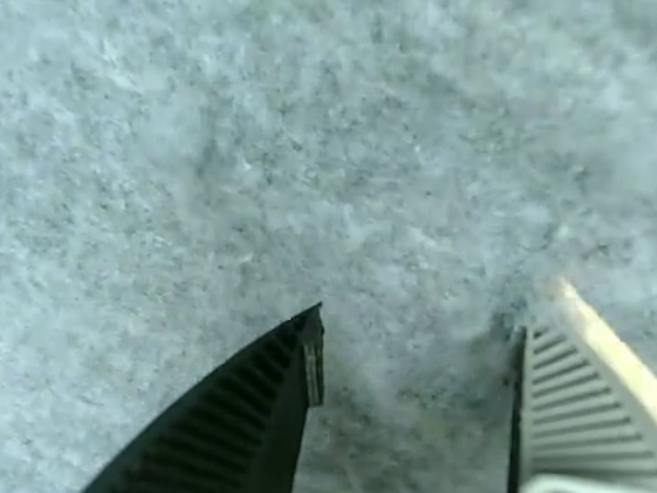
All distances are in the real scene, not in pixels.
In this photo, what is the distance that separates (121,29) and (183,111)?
0.057 feet

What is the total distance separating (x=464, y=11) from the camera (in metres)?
0.093

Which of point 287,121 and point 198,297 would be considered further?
point 198,297

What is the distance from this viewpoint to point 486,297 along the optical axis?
0.120 m

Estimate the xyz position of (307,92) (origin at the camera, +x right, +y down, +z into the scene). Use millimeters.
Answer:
(-4, -27, 108)

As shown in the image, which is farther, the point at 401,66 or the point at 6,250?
the point at 6,250

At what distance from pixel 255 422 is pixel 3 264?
8.9cm

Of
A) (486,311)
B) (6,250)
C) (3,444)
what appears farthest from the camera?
(3,444)

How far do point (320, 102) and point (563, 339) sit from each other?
0.198 ft

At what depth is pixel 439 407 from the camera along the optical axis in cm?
13.8

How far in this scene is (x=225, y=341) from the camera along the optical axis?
5.75 inches

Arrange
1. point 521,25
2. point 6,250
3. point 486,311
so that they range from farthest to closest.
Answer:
point 6,250 → point 486,311 → point 521,25

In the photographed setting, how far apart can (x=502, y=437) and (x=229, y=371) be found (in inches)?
2.62

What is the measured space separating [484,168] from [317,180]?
0.031 m

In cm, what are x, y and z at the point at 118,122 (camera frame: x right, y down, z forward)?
(-4.1, -2.4, 12.2)

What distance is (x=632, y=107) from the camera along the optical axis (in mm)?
94

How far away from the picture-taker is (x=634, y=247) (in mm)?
105

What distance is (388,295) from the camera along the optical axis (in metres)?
0.126

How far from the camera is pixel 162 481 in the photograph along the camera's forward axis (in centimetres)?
8.6

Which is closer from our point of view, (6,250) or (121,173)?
(121,173)

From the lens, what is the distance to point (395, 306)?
0.127m

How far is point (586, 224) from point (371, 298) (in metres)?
0.045

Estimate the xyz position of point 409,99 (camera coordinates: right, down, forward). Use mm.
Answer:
(14, -25, 103)
